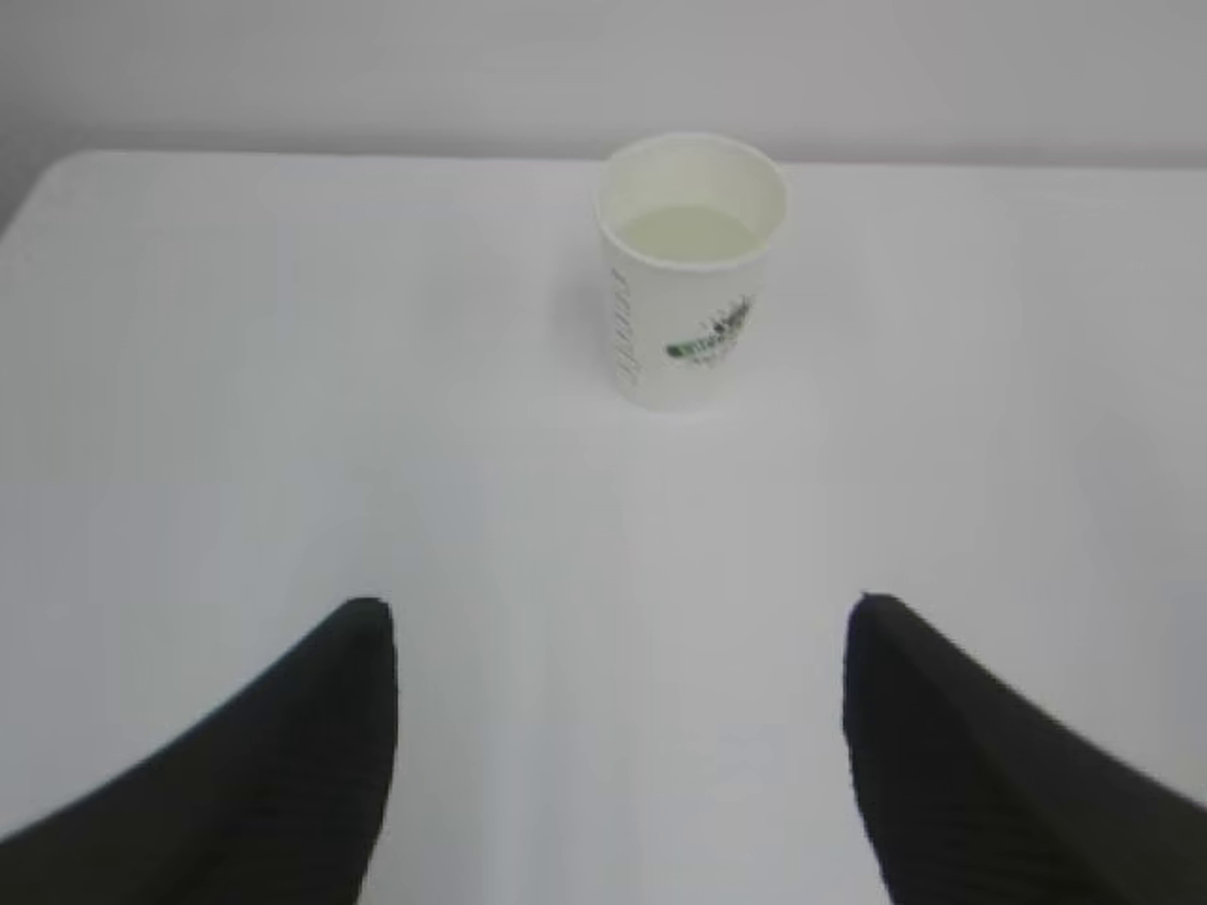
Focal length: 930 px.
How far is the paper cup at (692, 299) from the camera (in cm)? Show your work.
Actual size ≈ 12.9 cm
Edge pixels: (692, 134), (692, 406)
Size in the image = 406 - 134 = 272 px
Distance = focal length · actual size / size in the image = 930 · 12.9 / 272 = 44.1 cm
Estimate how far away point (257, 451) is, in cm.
45.5
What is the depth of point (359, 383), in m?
0.484
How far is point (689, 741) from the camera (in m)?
0.368
